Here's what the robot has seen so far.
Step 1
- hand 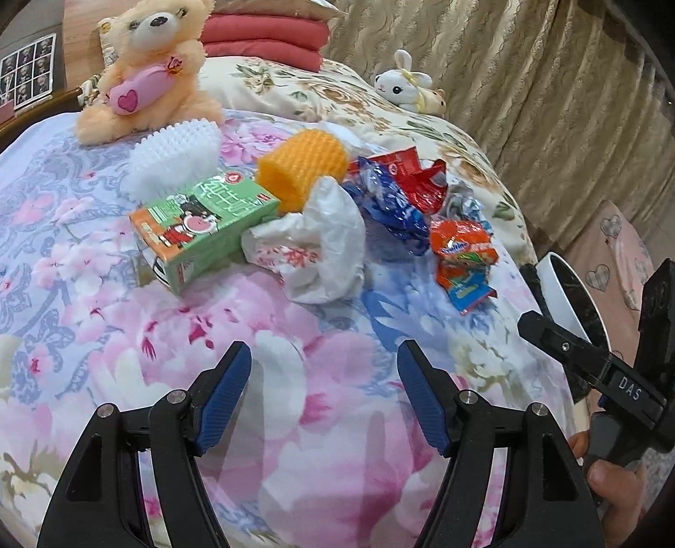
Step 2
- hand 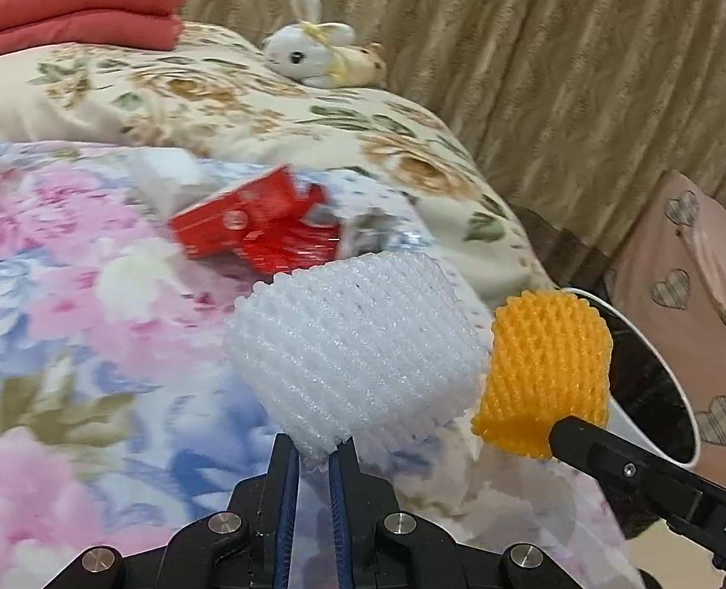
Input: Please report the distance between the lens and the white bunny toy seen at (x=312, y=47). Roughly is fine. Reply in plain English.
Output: 0.71 m from the camera.
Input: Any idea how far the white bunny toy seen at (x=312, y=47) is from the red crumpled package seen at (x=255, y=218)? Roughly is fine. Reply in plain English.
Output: Best guess: 0.65 m.
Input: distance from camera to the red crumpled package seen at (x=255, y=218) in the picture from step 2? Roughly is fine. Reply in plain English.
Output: 0.23 m, roughly.
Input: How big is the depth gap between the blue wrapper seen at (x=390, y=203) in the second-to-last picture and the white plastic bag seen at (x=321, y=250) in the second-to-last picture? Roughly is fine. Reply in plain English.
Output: The blue wrapper seen at (x=390, y=203) in the second-to-last picture is 0.05 m farther back.
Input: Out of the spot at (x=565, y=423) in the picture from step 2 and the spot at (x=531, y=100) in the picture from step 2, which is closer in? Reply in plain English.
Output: The spot at (x=565, y=423) in the picture from step 2 is nearer.
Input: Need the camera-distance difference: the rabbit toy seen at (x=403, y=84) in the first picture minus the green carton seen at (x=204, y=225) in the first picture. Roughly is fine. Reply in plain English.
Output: 0.52 m, approximately.
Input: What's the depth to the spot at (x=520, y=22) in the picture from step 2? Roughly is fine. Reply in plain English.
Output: The camera is 1.23 m from the spot at (x=520, y=22) in the picture from step 2.
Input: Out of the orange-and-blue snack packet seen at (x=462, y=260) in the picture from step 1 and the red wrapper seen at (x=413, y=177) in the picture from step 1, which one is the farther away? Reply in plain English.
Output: The red wrapper, by depth.
